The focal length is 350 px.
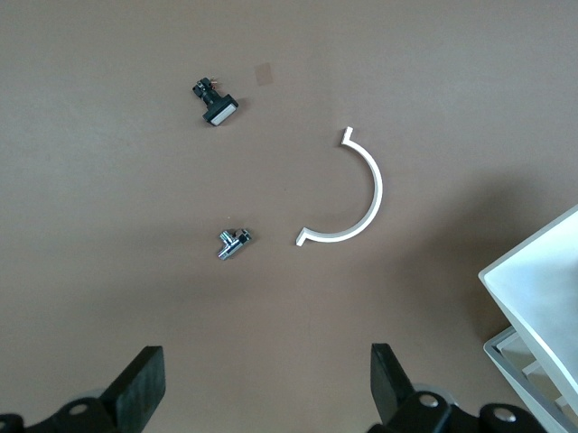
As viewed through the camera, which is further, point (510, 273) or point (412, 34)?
point (412, 34)

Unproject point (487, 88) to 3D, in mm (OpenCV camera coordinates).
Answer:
(288, -194, 512)

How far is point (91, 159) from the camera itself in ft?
1.791

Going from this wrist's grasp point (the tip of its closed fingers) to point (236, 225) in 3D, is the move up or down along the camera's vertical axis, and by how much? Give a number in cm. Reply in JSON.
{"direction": "up", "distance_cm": 5.3}

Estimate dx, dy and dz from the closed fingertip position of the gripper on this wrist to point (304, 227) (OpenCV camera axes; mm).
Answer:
(31, -51, 390)

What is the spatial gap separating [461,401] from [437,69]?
557mm

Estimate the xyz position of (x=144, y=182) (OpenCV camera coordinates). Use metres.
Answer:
(-0.233, -0.060, 0.551)

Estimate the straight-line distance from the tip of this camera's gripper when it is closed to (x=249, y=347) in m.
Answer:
0.469

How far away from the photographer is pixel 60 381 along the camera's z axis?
2.040 feet

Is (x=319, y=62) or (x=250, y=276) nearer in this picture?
(x=319, y=62)

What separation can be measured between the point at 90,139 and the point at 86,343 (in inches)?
13.82

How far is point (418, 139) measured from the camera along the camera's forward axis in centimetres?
52.8

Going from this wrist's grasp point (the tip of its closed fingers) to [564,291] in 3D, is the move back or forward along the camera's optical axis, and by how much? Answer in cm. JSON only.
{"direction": "forward", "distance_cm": 19.3}

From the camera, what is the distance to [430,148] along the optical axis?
0.531 metres

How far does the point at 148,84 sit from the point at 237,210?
231mm

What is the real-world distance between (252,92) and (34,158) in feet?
1.183

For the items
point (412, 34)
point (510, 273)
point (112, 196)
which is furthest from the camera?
point (112, 196)

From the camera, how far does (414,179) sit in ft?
1.772

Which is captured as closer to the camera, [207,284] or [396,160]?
[396,160]

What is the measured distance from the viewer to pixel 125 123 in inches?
21.02

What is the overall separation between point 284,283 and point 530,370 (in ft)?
1.246

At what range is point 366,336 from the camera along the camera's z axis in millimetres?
593

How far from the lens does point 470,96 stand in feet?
1.687

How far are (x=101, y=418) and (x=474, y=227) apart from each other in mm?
571

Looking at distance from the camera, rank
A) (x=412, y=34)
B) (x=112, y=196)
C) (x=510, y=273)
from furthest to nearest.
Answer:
(x=112, y=196) → (x=412, y=34) → (x=510, y=273)

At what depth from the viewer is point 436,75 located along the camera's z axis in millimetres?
510

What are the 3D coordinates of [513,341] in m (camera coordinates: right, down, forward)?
(0.358, 0.196, 0.561)
